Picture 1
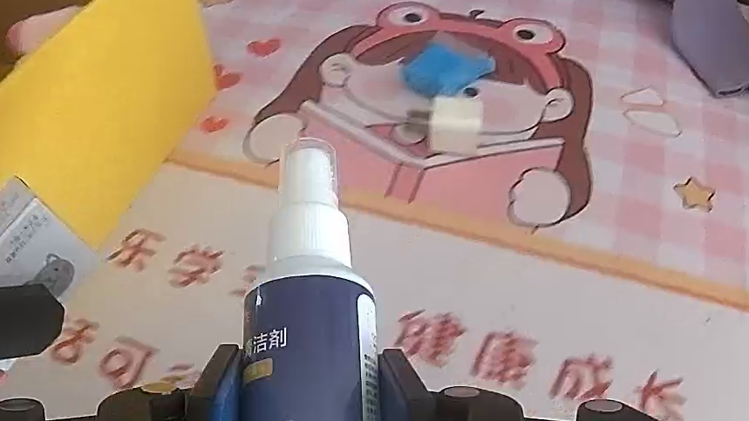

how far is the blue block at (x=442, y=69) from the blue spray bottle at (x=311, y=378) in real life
31.7 centimeters
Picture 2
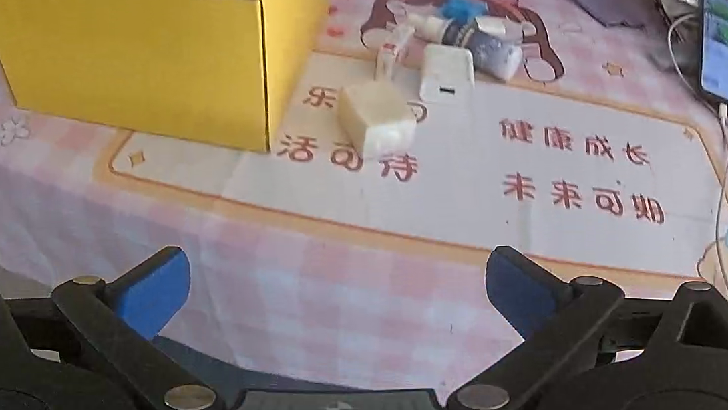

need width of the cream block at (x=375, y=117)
5.5 centimeters
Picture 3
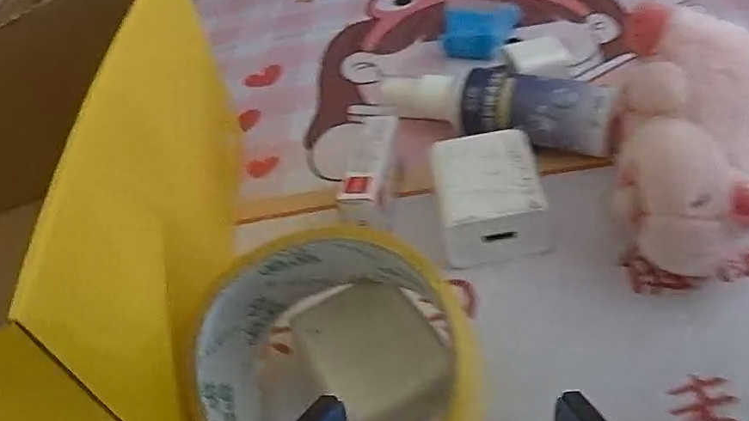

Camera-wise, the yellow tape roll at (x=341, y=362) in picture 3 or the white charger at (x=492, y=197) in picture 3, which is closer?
the yellow tape roll
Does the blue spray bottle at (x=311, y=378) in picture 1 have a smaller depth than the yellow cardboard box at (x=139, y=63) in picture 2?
yes
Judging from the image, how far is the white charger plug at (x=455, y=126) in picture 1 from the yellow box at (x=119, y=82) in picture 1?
18.7 centimeters
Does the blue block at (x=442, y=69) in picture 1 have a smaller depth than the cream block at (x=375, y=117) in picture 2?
no
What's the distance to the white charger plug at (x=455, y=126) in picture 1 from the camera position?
35.7 centimeters
